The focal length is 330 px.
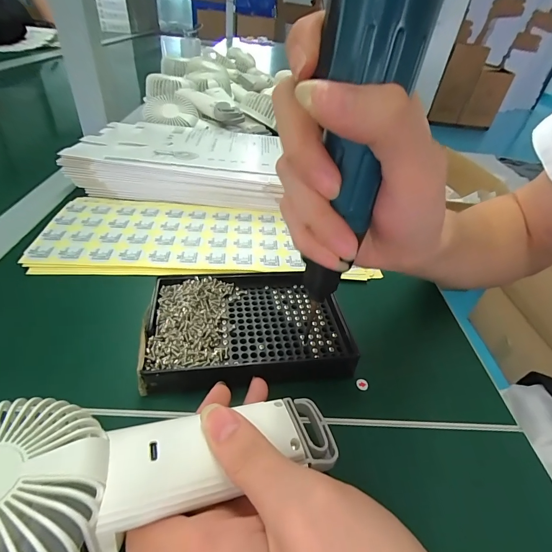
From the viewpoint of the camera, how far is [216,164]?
38.7 cm

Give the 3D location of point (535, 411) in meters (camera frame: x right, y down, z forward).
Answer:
(0.252, 0.132, 0.321)

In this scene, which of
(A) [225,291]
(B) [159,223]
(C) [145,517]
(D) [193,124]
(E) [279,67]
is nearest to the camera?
(C) [145,517]

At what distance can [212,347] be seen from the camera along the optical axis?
0.726 ft

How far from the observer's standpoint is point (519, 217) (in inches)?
11.95

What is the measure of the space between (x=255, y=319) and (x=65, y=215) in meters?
0.24

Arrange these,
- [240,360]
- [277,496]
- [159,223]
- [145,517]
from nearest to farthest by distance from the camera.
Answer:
[277,496]
[145,517]
[240,360]
[159,223]

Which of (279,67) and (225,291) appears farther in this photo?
(279,67)

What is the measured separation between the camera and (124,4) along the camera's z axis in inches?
64.23

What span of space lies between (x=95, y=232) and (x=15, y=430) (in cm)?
23.3

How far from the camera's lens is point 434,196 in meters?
0.15

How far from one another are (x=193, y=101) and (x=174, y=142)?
0.490 ft

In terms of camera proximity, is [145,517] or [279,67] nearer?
[145,517]

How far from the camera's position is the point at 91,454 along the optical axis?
0.434ft

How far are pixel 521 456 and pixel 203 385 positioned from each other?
20.1 cm

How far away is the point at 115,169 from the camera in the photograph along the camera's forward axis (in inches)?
14.68

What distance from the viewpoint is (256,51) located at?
189.0cm

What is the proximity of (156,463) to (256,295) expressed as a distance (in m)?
0.15

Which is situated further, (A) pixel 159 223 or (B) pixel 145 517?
(A) pixel 159 223

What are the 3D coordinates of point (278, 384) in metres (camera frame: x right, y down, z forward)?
(0.002, 0.073, 0.222)

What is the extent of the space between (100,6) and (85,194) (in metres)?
1.79

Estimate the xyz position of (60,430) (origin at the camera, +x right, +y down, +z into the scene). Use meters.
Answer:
(-0.089, 0.064, 0.137)

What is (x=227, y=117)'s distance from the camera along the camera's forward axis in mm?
505
